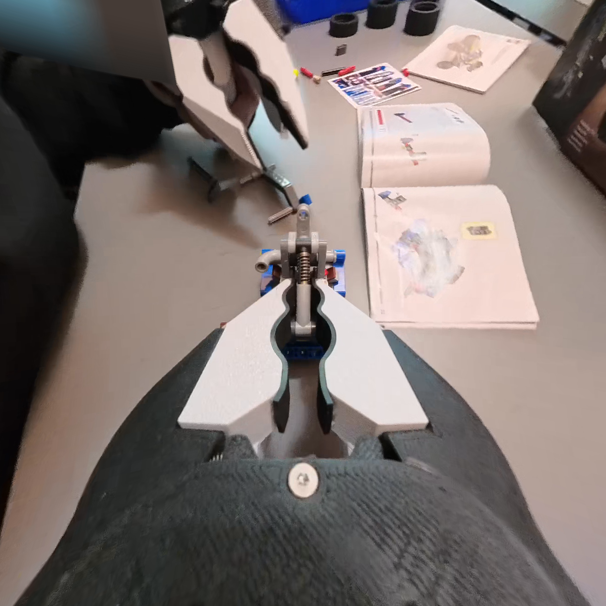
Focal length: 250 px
**Distance from camera: which is greater, pixel [439, 144] or pixel [348, 93]?**
pixel [348, 93]

**Guess how far pixel [77, 253] is from the lens.**
0.218 m

**What's the distance to pixel [556, 198] from the camera position?**
0.209 m

**Say whether pixel [322, 204] sits closer to the lens than pixel [454, 222] does. Answer yes or no.**
no

**Give the 3D distance separating pixel [77, 253] and pixel [439, 144].**
0.327 m

